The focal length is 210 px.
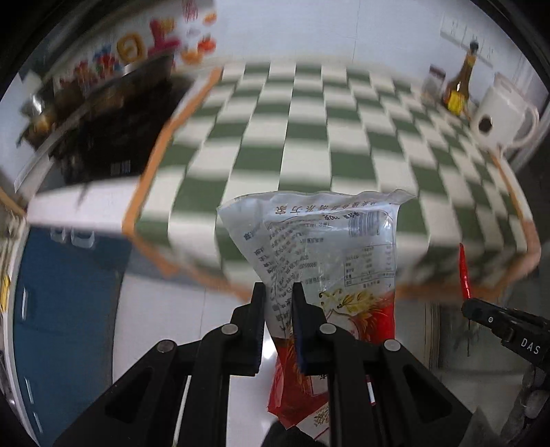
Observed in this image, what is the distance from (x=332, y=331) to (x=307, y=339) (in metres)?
0.010

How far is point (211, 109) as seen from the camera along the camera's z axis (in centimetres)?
39.1

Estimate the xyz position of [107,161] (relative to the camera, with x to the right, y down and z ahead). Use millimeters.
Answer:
(-400, -170, 353)

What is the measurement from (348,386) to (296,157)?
12.09 inches

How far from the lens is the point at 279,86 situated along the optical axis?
425mm

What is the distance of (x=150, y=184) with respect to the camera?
0.989ft

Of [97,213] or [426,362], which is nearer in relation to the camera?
[97,213]

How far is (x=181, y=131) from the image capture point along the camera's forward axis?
0.359 meters

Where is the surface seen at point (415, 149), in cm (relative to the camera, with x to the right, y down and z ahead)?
(26.9, -16.4, 31.8)

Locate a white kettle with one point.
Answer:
(502, 113)

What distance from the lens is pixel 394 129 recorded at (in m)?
0.343

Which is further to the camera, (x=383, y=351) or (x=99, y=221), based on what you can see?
(x=99, y=221)

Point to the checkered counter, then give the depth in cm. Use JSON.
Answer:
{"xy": [309, 138], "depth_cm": 32.9}

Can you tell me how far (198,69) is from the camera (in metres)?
0.480

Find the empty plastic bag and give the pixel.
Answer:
(323, 261)

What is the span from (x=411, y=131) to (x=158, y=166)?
50.9cm

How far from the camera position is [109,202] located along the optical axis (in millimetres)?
305

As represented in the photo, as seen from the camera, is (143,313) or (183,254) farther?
(143,313)

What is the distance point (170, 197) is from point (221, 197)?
0.083 meters

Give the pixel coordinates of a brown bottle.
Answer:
[459, 86]

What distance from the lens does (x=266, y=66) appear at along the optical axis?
1.573ft
